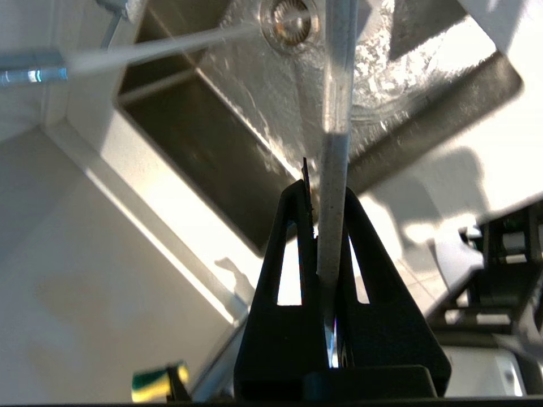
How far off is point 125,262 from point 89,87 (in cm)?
38.1

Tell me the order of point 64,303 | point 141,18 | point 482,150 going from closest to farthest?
point 482,150
point 141,18
point 64,303

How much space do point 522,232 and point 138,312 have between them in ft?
3.338

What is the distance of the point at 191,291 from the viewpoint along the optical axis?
2.870 ft

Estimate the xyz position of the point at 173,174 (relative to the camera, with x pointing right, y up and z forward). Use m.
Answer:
(-0.191, 0.057, 0.710)

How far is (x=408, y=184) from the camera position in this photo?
44.6cm

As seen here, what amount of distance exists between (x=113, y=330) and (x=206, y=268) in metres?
0.223

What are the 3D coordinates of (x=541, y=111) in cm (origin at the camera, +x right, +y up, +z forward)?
(25.9, 8.9, 33.4)

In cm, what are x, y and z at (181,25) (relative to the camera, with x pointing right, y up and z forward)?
(-15.4, 30.6, 62.2)

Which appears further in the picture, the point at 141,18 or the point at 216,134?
the point at 216,134

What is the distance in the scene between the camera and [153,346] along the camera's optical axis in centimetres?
77.0

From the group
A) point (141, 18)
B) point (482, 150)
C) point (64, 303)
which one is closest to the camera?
point (482, 150)

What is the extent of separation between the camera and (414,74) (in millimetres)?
584

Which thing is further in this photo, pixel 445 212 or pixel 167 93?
pixel 167 93

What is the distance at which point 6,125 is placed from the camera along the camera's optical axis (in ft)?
2.198

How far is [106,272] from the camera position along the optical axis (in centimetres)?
79.8

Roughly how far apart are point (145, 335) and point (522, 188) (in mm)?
730

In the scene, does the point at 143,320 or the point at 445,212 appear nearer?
the point at 445,212

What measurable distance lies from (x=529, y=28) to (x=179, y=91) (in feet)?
2.235

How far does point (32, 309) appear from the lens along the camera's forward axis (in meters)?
0.690

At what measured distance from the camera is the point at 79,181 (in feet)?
2.818

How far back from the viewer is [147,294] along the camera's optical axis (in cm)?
81.8

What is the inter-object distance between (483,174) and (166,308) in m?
0.696
